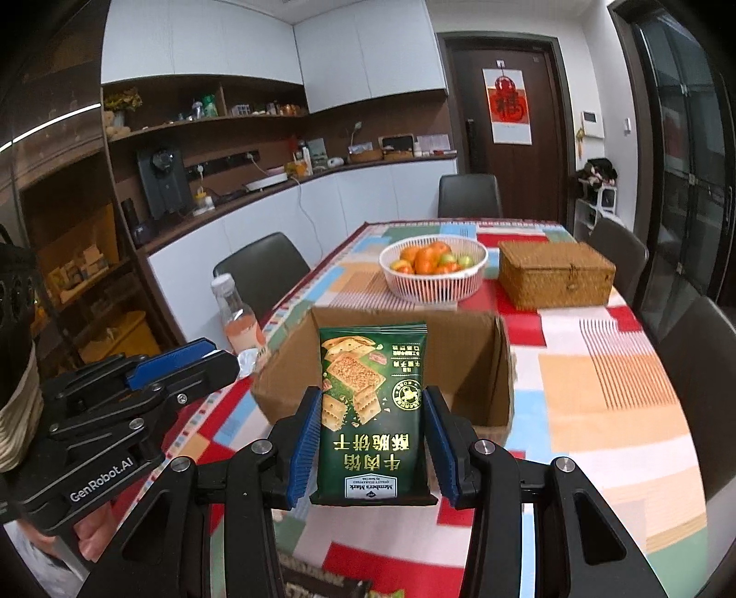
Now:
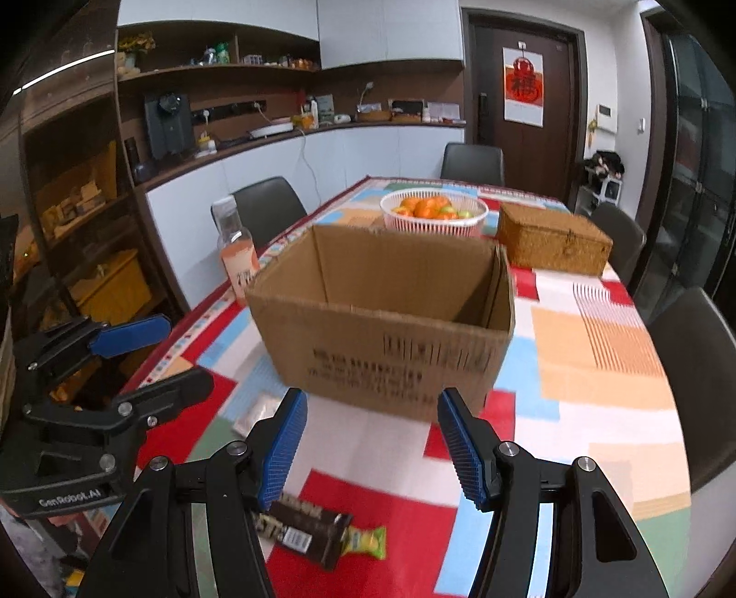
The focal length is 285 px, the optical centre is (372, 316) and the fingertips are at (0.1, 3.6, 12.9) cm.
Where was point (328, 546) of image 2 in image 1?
out of view
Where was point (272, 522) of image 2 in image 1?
[299, 590]
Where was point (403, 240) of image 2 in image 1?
[401, 319]
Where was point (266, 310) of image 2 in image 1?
[273, 408]
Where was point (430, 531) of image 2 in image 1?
[445, 590]
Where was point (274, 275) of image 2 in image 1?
[278, 368]
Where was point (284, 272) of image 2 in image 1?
[287, 362]
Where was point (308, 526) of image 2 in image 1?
[332, 593]
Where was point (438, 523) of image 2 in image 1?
[452, 582]
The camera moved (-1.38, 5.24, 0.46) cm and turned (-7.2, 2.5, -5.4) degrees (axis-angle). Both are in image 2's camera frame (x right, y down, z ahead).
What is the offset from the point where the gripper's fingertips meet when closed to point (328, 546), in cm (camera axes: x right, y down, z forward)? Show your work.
Same point in image 1: out of view, so can't triangulate
Depth by eye ≈ 18.4 cm
Right of the camera ≈ -3.8 cm
Down from the camera ≈ 19.9 cm
Offset = (right, down, depth) − fingertips = (-3.8, 19.9, 18.4) − (0.1, 3.6, 12.9) = (-3.9, 16.3, 5.5) cm
Would closing now pinch that exact spot? no
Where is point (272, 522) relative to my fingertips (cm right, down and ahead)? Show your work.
Same point in image 1: (299, 590)
Lens distortion: too large to triangulate
Depth by eye ≈ 19.8 cm
Right of the camera ≈ -9.1 cm
Down from the camera ≈ 18.9 cm
Offset = (right, down, depth) − fingertips = (-9.1, 18.9, 19.8) − (0.1, 3.6, 12.9) = (-9.2, 15.3, 6.9) cm
Would closing now pinch that exact spot? no
